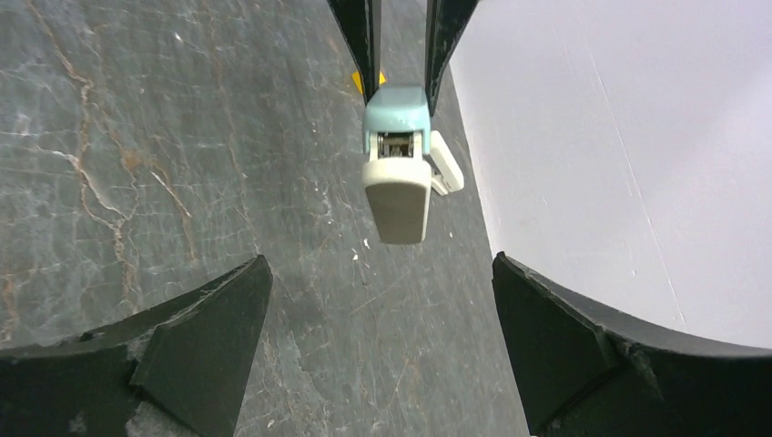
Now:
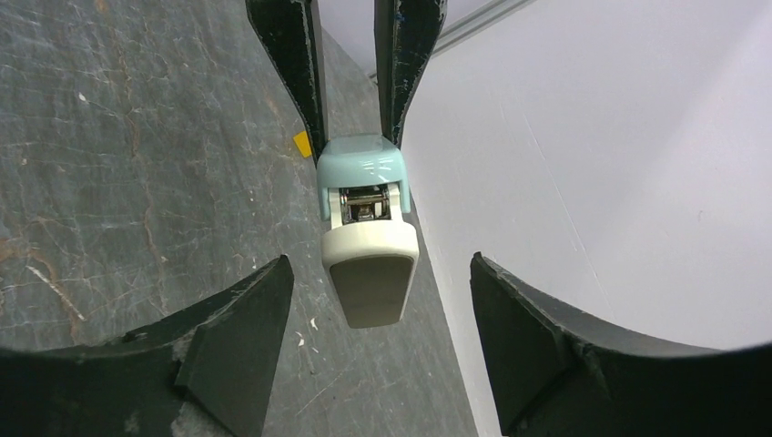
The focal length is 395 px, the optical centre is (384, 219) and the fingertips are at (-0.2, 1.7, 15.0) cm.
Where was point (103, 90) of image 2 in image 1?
[192, 30]
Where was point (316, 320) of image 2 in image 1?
[368, 241]
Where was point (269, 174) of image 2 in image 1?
[329, 108]
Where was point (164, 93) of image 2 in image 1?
[239, 32]
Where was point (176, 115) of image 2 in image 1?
[250, 52]
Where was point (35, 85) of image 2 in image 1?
[144, 26]
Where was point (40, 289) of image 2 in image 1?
[160, 190]
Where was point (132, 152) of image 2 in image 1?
[217, 85]
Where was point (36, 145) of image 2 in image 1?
[149, 77]
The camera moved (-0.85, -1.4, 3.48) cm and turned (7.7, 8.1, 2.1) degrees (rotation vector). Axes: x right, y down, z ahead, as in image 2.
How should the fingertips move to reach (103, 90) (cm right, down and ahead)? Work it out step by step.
Same point in image 1: (192, 30)
Lens distortion: small, but there's too little parallax to triangulate reliably
Estimated depth ≈ 24.3 cm
Right of the camera ≈ -17.5 cm
Down from the camera ≈ -8.1 cm
From the fingertips = (right, down, depth) - fingertips = (-17.5, -8.1, 24.3) - (-0.2, 1.7, 15.0) = (-17.3, -9.8, 9.3) cm
Between the fingers? no
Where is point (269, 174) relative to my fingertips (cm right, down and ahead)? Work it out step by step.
Same point in image 1: (329, 108)
Lens distortion: small
With the camera's turn undone = (329, 108) rotated by (-7.7, -8.1, -2.1) degrees = (270, 164)
Shift in y = 164 - 174 = -10 px
Pixels from centre = 164 - 219 = -55 px
Depth = (focal length * move down - pixels from centre * move ahead) / shift = (395 * (-1.4) - (-55) * 3.48) / (-10) = (-553 - (-191.4)) / (-10) = -361.6 / (-10) = 36.2 cm
Right of the camera = (x - centre x) * depth / focal length = (269 - 384) * 36.2 / 395 = -10.5 cm
Down from the camera = (y - centre y) * depth / focal length = (174 - 219) * 36.2 / 395 = -4.1 cm
From the fingertips = (right, down, depth) - fingertips = (-10.5, -4.1, 36.2) - (-0.2, 1.7, 15.0) = (-10.3, -5.8, 21.2) cm
Between the fingers? no
